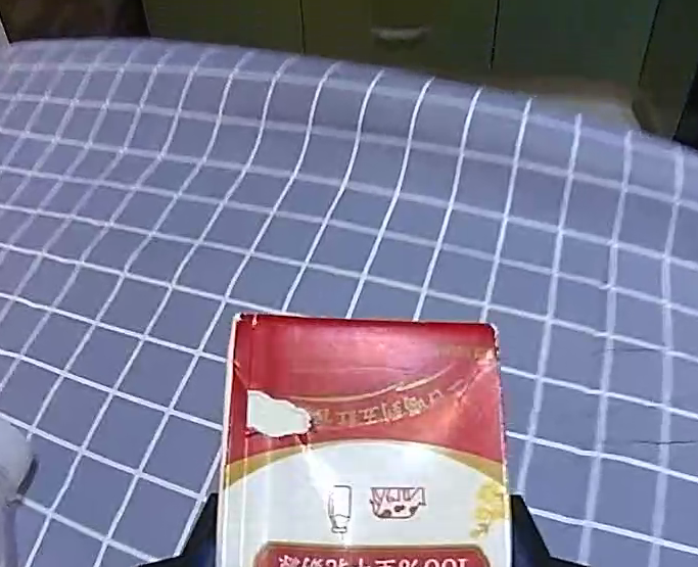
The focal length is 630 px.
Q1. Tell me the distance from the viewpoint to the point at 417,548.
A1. 98 mm

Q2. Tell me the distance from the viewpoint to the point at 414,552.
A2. 97 mm

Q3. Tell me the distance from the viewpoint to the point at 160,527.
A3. 195 mm

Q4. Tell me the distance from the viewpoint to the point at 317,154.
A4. 309 mm

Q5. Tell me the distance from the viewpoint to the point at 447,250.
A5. 270 mm

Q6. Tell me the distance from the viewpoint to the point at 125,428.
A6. 221 mm

